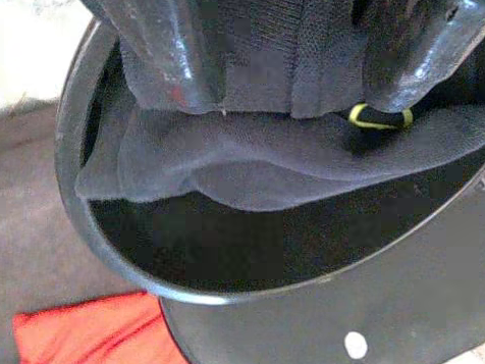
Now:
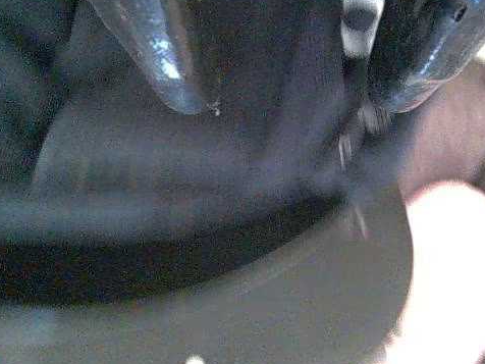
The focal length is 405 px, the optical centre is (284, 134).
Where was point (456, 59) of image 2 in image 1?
on the gripper
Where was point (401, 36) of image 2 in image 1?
on the gripper
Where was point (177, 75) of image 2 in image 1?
on the gripper
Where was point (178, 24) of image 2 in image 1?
on the gripper
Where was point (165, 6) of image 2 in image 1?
on the gripper
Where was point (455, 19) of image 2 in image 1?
on the gripper
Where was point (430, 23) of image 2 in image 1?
on the gripper
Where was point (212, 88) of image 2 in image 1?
on the gripper
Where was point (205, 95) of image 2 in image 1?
on the gripper
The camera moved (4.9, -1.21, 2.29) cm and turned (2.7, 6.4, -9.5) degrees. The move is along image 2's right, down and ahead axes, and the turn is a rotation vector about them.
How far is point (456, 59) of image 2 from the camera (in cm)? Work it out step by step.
In image 1: it moves with the camera, so can't triangulate
Depth by eye ≈ 7.0 cm
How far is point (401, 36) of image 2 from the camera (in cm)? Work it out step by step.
In image 1: it moves with the camera, so can't triangulate
Depth by eye ≈ 7.7 cm
